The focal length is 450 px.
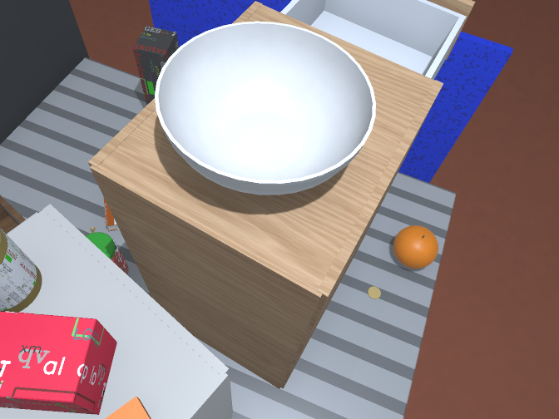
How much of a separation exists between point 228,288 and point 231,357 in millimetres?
318

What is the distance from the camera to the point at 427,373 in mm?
1639

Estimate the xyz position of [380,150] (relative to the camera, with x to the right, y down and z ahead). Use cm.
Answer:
(10.2, -6.0, 45.3)

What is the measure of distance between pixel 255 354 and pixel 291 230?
1.018 ft

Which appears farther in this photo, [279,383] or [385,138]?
[279,383]

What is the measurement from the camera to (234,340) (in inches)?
25.36

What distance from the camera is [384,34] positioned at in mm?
704

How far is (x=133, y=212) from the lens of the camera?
44.8cm

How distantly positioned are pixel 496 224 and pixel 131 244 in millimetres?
1847

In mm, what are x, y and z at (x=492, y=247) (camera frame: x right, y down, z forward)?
(919, 163, 1933)

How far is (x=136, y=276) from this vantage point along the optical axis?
0.824m

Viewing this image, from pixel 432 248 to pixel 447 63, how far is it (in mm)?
518

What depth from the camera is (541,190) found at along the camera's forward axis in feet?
6.925

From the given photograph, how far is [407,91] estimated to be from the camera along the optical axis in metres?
0.499

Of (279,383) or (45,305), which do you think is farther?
(279,383)

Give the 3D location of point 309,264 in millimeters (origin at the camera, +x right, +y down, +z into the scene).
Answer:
(25, 47, 383)

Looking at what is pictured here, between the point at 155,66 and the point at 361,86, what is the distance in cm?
56.9

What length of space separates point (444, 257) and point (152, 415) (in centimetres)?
168.7

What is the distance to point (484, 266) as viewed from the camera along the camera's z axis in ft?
6.175

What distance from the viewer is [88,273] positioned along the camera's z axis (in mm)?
473

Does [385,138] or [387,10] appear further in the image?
[387,10]
